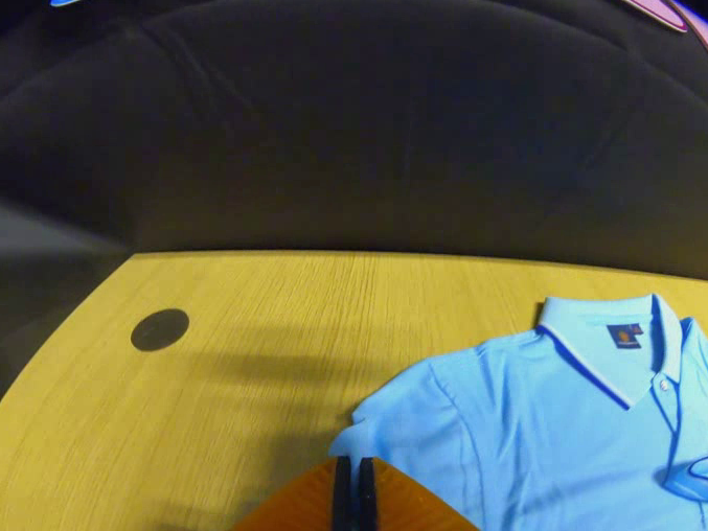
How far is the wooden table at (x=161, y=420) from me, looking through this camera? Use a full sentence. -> The distance between the lens and the wooden table at (x=161, y=420) is 6.2 in.
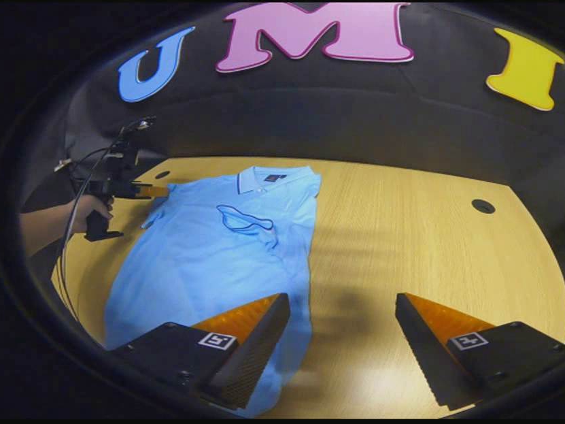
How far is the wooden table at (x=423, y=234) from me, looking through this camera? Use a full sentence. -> The distance between the lens and the wooden table at (x=423, y=234) is 12.1 in.
